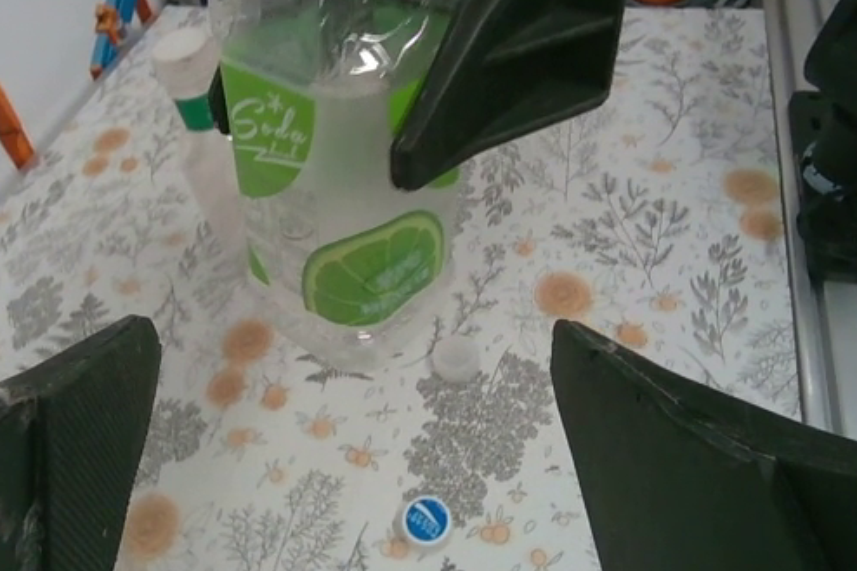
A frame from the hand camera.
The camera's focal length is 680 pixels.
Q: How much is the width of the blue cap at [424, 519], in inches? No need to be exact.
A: 1 inch
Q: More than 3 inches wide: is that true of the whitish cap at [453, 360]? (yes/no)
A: no
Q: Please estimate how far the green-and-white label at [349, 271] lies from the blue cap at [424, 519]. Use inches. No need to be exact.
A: 10 inches
